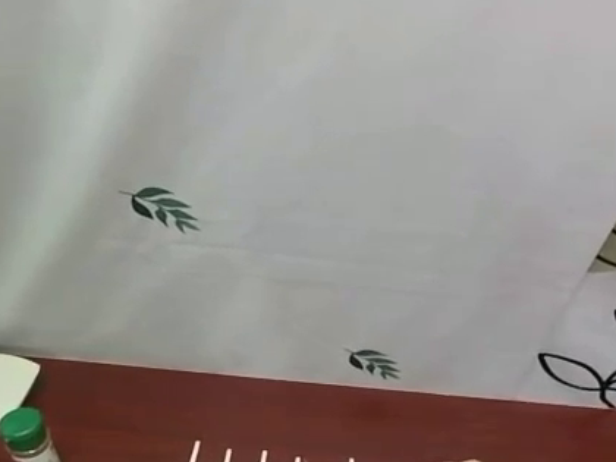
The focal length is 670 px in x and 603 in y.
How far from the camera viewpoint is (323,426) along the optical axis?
0.663 m

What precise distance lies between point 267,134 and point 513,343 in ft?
1.068

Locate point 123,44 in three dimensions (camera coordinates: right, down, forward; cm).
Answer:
(-12.4, -13.6, 47.2)

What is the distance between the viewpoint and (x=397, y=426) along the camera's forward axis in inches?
26.17

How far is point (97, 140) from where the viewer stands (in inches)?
20.68

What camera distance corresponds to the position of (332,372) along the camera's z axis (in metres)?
0.699

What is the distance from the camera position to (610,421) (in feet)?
2.193

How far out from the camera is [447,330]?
64.3 centimetres

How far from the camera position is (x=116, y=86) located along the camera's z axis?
49.5 cm

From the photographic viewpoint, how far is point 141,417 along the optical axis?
2.211ft

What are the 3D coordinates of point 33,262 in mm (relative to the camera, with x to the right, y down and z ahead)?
(-257, 33, 623)

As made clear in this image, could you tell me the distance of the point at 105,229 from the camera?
0.592 meters

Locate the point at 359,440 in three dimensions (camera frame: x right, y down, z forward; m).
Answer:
(0.051, 0.229, 0.643)
